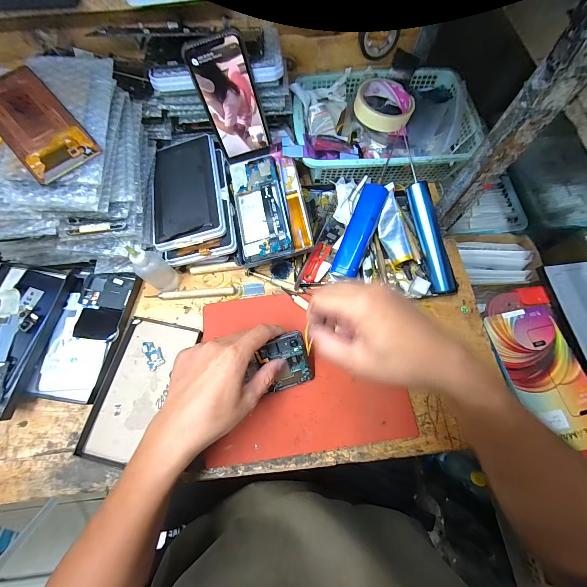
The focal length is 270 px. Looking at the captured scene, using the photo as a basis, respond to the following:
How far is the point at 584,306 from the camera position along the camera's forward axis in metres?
0.408

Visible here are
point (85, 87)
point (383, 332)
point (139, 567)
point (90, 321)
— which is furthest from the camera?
point (90, 321)

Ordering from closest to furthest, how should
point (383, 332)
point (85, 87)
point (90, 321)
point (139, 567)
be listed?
1. point (383, 332)
2. point (139, 567)
3. point (85, 87)
4. point (90, 321)

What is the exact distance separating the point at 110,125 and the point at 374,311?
0.368 meters

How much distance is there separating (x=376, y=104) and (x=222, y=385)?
19.71 inches

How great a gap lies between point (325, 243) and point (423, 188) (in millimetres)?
151

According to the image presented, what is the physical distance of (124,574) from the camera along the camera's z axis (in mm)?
231

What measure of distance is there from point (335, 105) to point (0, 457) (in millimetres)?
676

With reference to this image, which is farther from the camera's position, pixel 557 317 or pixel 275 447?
pixel 557 317

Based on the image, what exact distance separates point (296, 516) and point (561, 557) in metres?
0.252

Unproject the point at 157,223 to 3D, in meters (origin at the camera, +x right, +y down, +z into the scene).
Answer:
(-0.192, -0.098, 0.387)

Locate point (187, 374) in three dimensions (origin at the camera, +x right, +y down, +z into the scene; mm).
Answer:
(-104, 80, 270)

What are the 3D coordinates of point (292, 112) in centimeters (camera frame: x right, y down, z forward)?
(-0.1, -27.7, 41.8)

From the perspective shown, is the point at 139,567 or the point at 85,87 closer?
the point at 139,567

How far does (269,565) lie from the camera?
0.296 meters

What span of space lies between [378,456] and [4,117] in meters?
0.561

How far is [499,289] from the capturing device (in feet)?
1.622

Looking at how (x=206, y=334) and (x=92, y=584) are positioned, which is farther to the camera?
(x=206, y=334)

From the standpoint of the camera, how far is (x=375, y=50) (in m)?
0.415

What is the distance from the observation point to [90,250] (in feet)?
1.188

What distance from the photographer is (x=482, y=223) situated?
1.817ft

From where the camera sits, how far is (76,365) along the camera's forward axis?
357 mm

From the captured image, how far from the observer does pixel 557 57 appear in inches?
8.52
